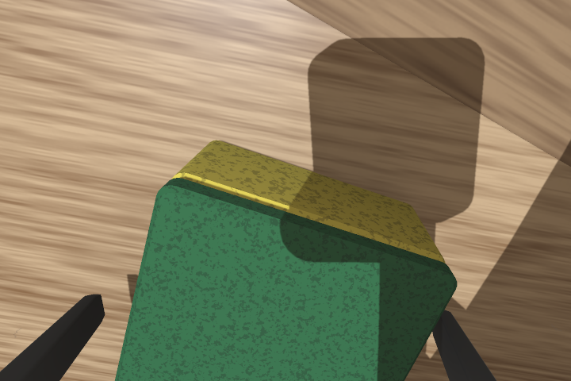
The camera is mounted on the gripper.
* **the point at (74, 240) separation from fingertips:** 59 mm
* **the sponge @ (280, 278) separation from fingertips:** 33 mm
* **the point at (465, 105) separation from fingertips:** 72 mm
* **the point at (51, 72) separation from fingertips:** 79 mm
